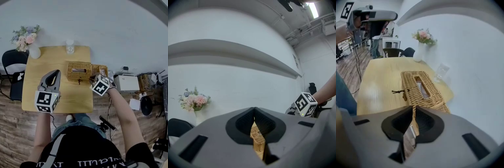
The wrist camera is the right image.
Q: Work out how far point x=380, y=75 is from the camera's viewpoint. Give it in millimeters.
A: 268 millimeters
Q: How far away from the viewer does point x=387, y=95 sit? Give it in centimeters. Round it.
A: 22 centimeters
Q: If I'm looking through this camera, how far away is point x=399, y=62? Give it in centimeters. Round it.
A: 42 centimeters
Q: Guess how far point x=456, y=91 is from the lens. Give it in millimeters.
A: 355 millimeters
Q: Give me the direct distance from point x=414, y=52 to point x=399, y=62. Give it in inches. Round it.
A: 15 inches
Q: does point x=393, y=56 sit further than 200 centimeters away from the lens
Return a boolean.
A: false
